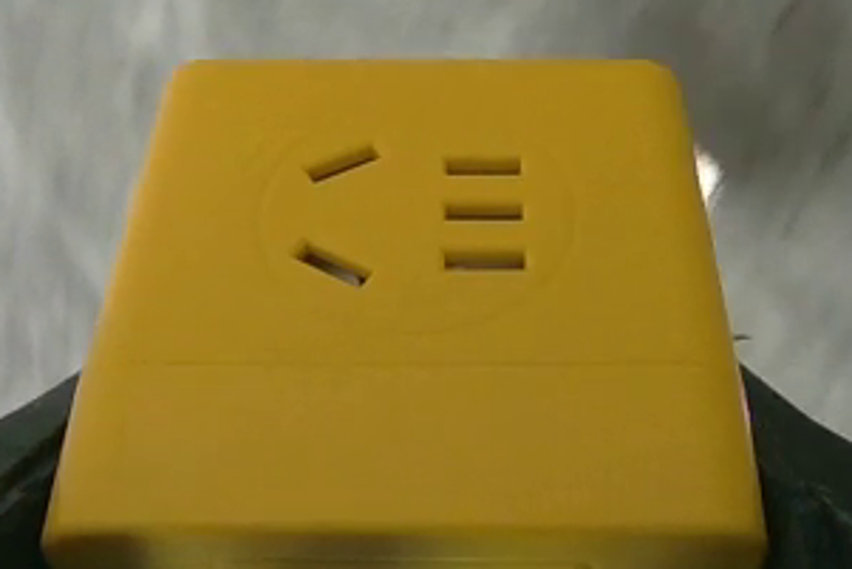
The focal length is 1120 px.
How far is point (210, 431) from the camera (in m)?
0.092
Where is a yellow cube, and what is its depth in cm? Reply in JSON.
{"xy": [403, 513], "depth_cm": 8.7}
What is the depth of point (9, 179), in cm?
32.5
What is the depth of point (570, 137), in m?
0.115
